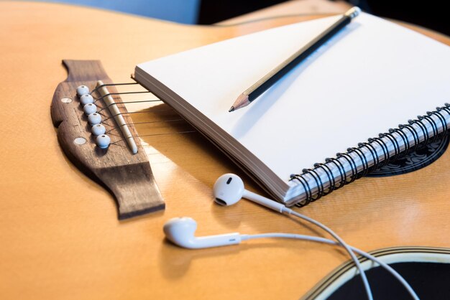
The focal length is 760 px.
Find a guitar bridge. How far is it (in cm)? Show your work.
Pixel: (118, 147)
Edges: (62, 61), (144, 213)
Size in the image = √((144 − 62)² + (213 − 61)²) = 173 px
True size ≈ 13.6 cm
Depth = focal length × true size ÷ size in the image = 760 × 13.6 ÷ 173 = 59.7 cm
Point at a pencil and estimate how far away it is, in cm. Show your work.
Pixel: (292, 61)
Edges: (229, 111), (359, 8)
Size in the image = √((359 − 229)² + (111 − 8)²) = 166 px
True size ≈ 14.8 cm
Depth = focal length × true size ÷ size in the image = 760 × 14.8 ÷ 166 = 67.8 cm
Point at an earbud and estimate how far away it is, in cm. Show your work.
Pixel: (188, 237)
Edges: (162, 228), (239, 242)
Size in the image = √((239 − 162)² + (242 − 228)²) = 78 px
True size ≈ 5.4 cm
Depth = focal length × true size ÷ size in the image = 760 × 5.4 ÷ 78 = 52.6 cm
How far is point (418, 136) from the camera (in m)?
0.632
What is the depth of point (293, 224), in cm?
56.7
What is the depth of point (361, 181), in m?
0.624
